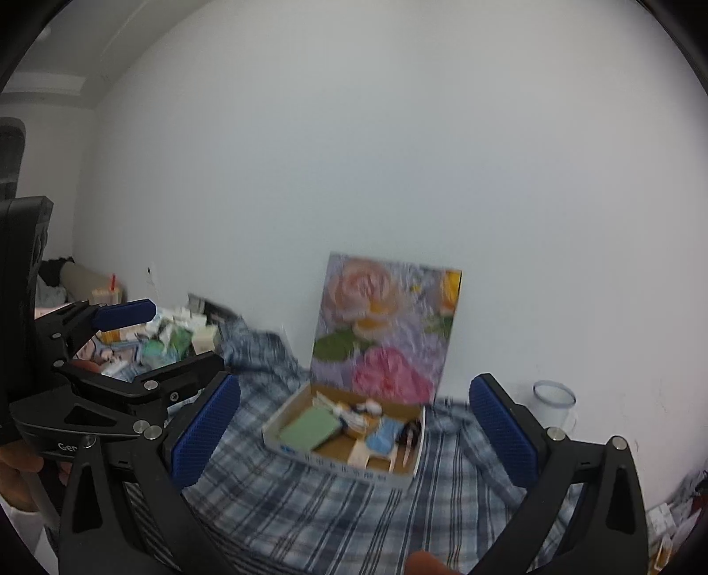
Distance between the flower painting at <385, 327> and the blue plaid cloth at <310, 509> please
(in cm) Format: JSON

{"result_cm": 37.1}

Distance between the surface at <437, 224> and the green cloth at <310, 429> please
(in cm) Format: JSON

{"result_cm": 45.0}

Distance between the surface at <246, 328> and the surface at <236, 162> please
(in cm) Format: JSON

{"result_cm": 48.1}

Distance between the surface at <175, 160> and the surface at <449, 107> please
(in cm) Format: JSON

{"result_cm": 96.8}

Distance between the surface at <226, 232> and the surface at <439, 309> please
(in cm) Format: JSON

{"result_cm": 62.2}

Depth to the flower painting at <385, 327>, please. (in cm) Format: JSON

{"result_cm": 55.0}

